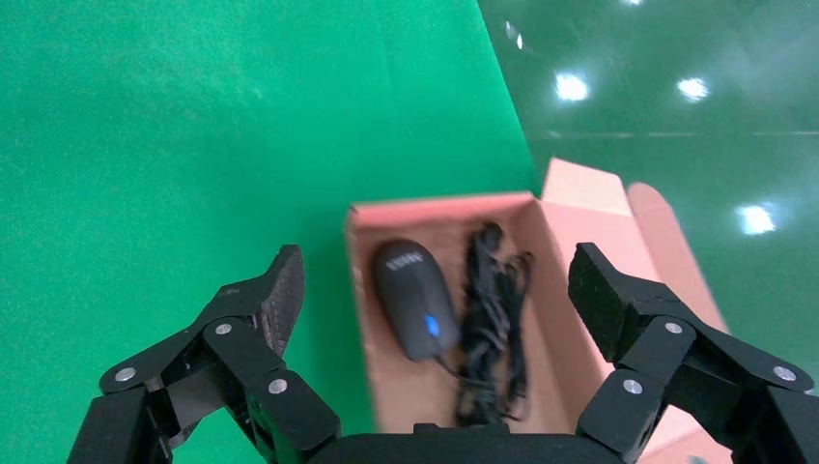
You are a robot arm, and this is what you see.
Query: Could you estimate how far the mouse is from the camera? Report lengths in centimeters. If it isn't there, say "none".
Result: roughly 32.0 centimetres
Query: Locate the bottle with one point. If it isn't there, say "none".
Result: none
